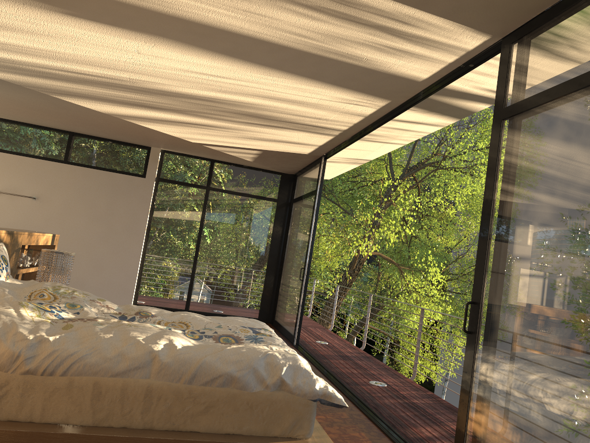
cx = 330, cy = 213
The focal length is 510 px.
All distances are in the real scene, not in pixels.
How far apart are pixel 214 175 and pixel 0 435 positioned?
6471 mm

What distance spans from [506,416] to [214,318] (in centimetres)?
212

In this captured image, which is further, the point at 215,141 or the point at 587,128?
the point at 215,141

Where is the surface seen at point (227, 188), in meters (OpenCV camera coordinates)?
(-1.68, -0.40, 8.27)

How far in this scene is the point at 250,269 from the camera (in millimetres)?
8295

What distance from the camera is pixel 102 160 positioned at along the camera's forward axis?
7763mm

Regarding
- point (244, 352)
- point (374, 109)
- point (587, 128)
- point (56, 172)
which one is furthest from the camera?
point (56, 172)

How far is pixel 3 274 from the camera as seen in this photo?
314 centimetres

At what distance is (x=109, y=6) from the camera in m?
2.49

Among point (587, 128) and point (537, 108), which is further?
point (537, 108)

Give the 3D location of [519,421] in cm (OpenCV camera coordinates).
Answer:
(82, 90, 221)

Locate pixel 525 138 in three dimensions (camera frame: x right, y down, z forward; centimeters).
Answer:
(96, -38, 252)

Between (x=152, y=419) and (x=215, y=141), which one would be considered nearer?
(x=152, y=419)

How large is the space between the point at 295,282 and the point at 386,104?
3.53 metres

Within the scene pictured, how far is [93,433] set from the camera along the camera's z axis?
6.72ft

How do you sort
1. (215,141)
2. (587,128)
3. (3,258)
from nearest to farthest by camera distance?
(587,128) < (3,258) < (215,141)

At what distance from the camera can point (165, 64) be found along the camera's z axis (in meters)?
3.29

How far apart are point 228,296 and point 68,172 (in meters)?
3.03

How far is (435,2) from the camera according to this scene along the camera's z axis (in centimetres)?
245

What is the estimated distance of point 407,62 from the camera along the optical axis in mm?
3262

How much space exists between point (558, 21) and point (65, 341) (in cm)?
269

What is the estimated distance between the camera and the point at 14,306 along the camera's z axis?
2416mm

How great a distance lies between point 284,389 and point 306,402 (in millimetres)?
120
